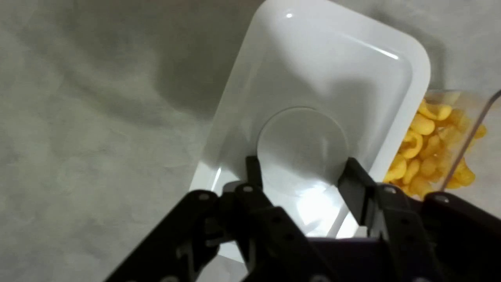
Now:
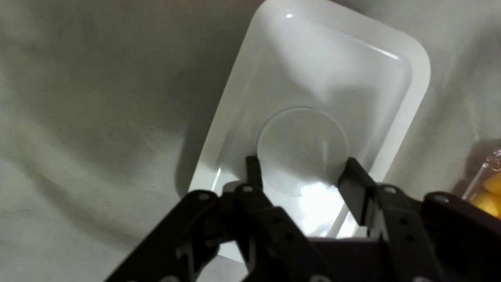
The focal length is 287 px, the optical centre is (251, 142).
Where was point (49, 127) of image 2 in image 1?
[114, 100]
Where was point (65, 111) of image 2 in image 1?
[121, 90]
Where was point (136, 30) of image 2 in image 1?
[157, 38]
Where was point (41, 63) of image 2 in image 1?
[106, 63]
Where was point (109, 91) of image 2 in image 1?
[145, 76]
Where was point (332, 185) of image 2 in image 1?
moved
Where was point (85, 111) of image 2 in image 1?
[133, 89]
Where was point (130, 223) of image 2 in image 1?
[164, 155]
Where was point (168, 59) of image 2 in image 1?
[177, 54]
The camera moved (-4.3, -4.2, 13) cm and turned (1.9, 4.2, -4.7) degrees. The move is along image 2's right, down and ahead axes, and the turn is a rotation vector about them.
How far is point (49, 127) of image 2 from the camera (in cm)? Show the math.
In image 1: (114, 100)
Lens distortion: small
Corrected for the turn = (114, 100) rotated by (-1.9, -4.2, 4.7) degrees = (92, 96)
Shift in x = 92 - 49 = 43 px
Pixels from centre = 92 - 251 = -159 px
Depth = (focal length × move right - pixels from centre × move ahead) / shift = (287 × (-4.3) - (-159) × 13) / 43 = (-1234.1 - (-2067)) / 43 = 832.9 / 43 = 19.4 cm
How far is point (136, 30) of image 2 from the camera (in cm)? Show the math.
In image 1: (157, 38)
Lens distortion: small
Corrected for the turn = (157, 38) rotated by (-1.9, -4.2, 4.7) degrees = (143, 38)
Shift in y = 38 - 30 = 8 px, too small to triangulate
Estimated depth ≈ 18.8 cm
